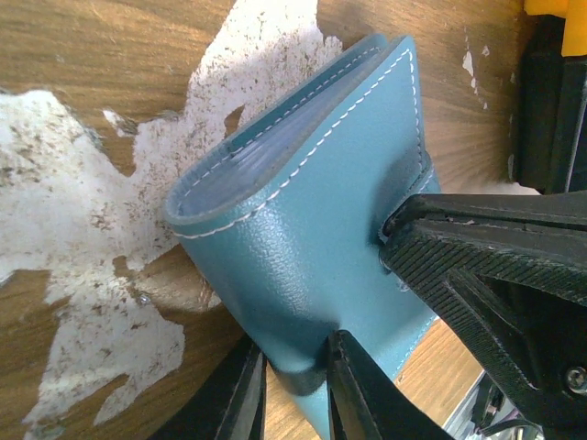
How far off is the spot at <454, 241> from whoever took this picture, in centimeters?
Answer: 7.9 centimeters
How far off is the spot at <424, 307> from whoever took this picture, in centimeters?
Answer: 12.6 centimeters
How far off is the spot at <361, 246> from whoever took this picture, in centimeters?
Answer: 8.6 centimeters
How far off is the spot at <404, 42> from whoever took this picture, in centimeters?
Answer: 8.1 centimeters
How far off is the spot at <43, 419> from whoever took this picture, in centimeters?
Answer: 6.2 centimeters
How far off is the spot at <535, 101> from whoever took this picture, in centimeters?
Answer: 20.2 centimeters
